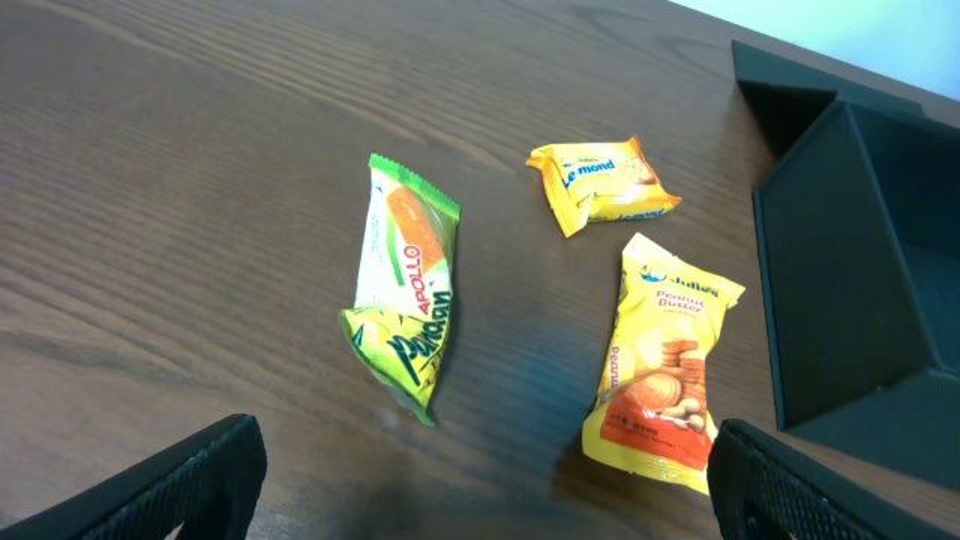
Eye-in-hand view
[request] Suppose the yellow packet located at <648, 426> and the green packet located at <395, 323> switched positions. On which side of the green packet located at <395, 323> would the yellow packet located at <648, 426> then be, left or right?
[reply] left
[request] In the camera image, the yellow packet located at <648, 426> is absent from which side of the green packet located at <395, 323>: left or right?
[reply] left
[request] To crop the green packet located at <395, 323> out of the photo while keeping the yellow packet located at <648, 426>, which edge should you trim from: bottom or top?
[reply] top
